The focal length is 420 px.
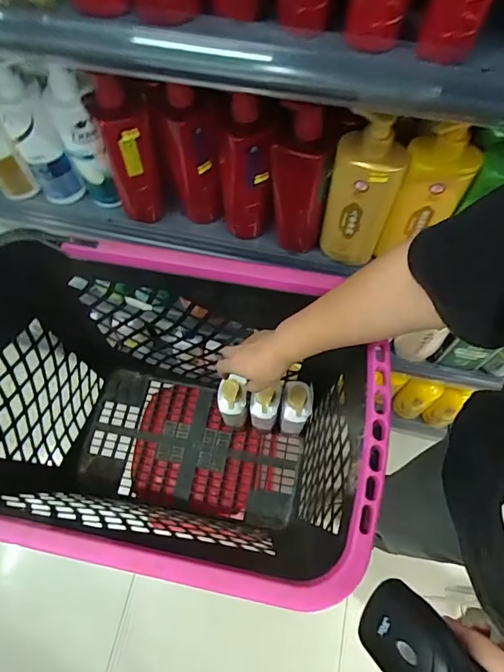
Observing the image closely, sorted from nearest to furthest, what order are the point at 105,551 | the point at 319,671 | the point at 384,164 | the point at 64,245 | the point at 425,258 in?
the point at 425,258
the point at 105,551
the point at 384,164
the point at 64,245
the point at 319,671

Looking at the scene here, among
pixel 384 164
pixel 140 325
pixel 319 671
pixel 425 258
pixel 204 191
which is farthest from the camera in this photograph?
pixel 319 671

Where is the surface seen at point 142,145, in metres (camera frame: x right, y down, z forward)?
(-0.151, -0.263, 0.585)

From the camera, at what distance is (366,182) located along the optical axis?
0.520 m

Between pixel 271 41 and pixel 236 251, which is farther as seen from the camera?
pixel 236 251

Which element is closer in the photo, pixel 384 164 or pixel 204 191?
pixel 384 164

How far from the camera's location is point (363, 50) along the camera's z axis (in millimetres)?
376

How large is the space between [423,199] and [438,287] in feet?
0.823

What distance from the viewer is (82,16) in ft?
1.339

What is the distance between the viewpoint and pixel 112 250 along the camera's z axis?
0.564 m

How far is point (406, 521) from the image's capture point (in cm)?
74.8

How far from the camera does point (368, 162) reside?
502 millimetres

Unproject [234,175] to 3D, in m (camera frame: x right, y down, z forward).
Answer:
(-0.024, -0.222, 0.585)

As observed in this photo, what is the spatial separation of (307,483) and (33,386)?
0.508m

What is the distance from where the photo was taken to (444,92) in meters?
0.387

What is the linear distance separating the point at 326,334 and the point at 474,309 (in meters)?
0.178

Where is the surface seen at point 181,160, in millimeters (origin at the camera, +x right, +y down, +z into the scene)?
(-97, -243, 586)

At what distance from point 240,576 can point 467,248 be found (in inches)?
14.27

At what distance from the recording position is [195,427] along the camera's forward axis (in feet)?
2.979

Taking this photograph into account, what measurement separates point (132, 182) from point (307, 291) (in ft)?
1.041

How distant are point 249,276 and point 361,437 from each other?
24.5 centimetres

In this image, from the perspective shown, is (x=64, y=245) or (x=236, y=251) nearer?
(x=64, y=245)

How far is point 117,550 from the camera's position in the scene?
42.7 centimetres
